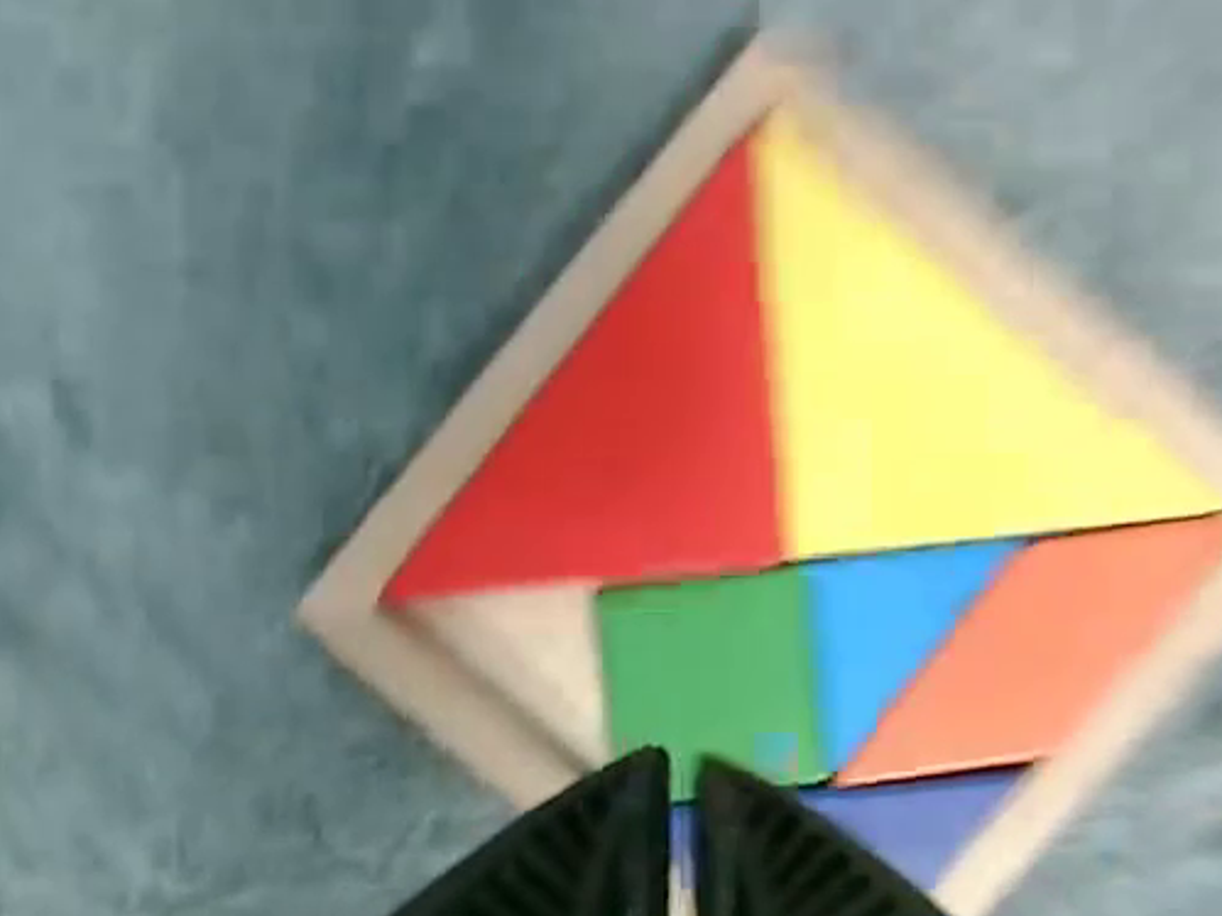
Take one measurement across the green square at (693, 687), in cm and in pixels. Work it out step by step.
Physical span: about 3.4 cm
Opposite edges: (608, 699), (812, 672)
Span in the image = sqrt((812 - 608)^2 + (699 - 672)^2) = 206 px
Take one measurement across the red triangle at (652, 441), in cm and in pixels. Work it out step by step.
Physical span: about 4.6 cm
Opposite edges: (558, 366), (780, 543)
Span in the image = sqrt((780 - 558)^2 + (543 - 366)^2) = 284 px
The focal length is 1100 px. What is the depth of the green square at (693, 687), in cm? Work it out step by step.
Distance = focal length * physical span / span in the image = 1100 * 3.4 / 206 = 18.2 cm
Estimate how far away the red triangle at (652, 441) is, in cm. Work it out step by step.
Distance = focal length * physical span / span in the image = 1100 * 4.6 / 284 = 17.8 cm
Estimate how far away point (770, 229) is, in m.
0.18
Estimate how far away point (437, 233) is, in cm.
18.9
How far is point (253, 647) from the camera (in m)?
0.20
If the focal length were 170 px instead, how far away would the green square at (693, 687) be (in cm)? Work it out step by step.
Distance = focal length * physical span / span in the image = 170 * 3.4 / 206 = 2.8 cm
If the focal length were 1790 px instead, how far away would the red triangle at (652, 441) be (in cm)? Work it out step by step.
Distance = focal length * physical span / span in the image = 1790 * 4.6 / 284 = 29.0 cm
